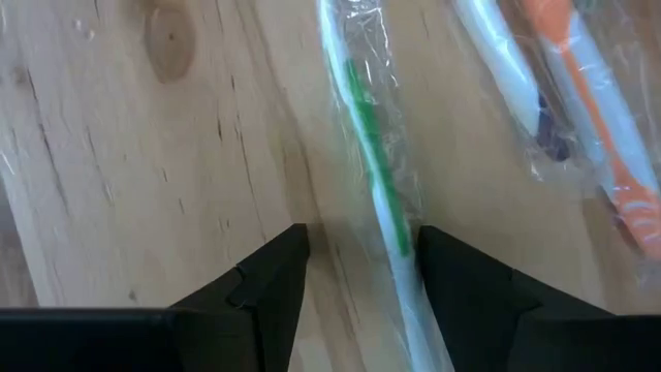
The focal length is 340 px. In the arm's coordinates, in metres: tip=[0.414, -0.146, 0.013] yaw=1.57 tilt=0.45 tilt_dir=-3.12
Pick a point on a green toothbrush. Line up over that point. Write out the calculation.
Green toothbrush: pixel (374, 177)
Where the gripper would land: (363, 247)
Error right in the image: about 0.003 m
Error up in the image: about 0.023 m
Image right, in the arm's axes = (cos(yaw), sin(yaw)) = (cos(1.57), sin(1.57)) = (0.001, 1.000)
Image up, in the arm's axes = (-sin(yaw), cos(yaw)) = (-1.000, 0.001)
Move = error right * image right + error up * image up = 0.003 * (0.001, 1.000) + 0.023 * (-1.000, 0.001) = (-0.023, 0.003) m
Target = tip + move = (0.414, -0.146) + (-0.023, 0.003) = (0.391, -0.143) m
Length of the move = sqrt((-0.023)^2 + 0.003^2) = 0.023 m
Already lined up (within 0.02 m)? 0.023 >= 0.02, so no
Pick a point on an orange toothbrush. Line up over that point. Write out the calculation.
Orange toothbrush: pixel (589, 114)
Where the gripper would land: (363, 247)
Error right in the image: about 0.071 m
Error up in the image: about 0.042 m
Image right, in the arm's axes = (cos(yaw), sin(yaw)) = (cos(1.57), sin(1.57)) = (0.001, 1.000)
Image up, in the arm's axes = (-sin(yaw), cos(yaw)) = (-1.000, 0.001)
Move = error right * image right + error up * image up = 0.071 * (0.001, 1.000) + 0.042 * (-1.000, 0.001) = (-0.042, 0.071) m
Target = tip + move = (0.414, -0.146) + (-0.042, 0.071) = (0.372, -0.075) m
Length of the move = sqrt((-0.042)^2 + 0.071^2) = 0.082 m
Already lined up (within 0.02 m)? 0.082 >= 0.02, so no
